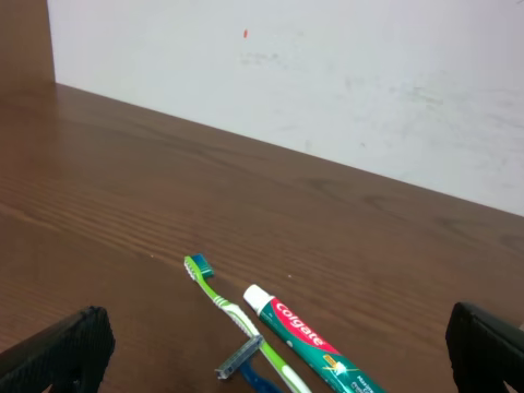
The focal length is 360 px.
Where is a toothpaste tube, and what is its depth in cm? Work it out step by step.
Location: (342, 377)
Opposite edges: (301, 357), (319, 336)
Apparent size = sqrt((319 - 301)^2 + (357 - 336)^2) = 28 px
Real size: about 2.1 cm
Distance from the camera = focal length * real size / apparent size = 360 * 2.1 / 28 = 27.0 cm
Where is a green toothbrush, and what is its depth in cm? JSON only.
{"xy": [199, 269], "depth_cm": 32.7}
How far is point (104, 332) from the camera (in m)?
0.092
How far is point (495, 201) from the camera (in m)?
0.592
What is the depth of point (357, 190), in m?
0.549
